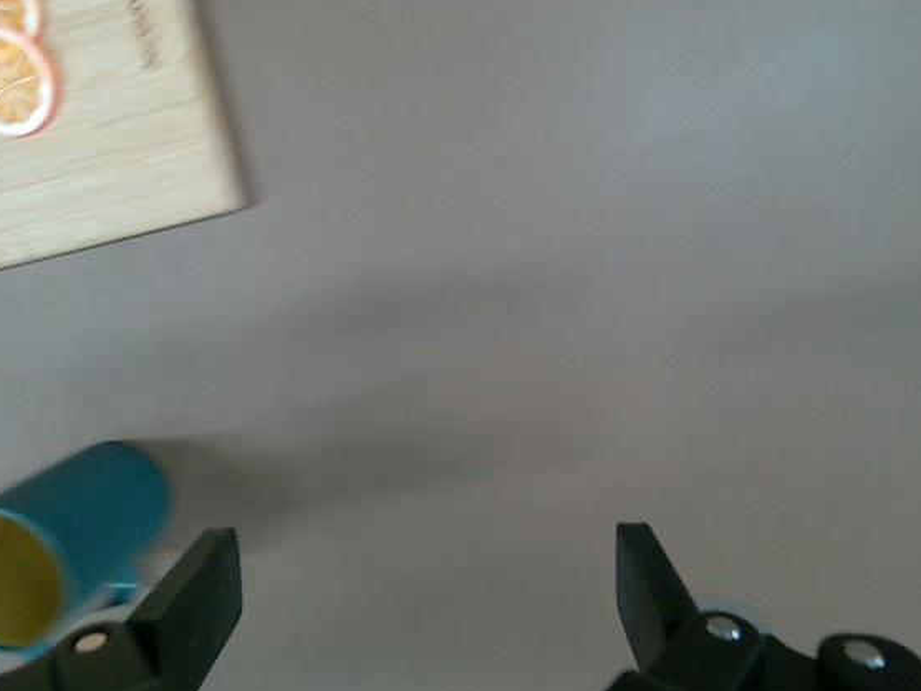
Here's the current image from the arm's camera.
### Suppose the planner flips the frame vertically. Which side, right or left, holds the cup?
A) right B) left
B

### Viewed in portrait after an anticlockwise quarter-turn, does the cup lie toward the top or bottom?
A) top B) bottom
B

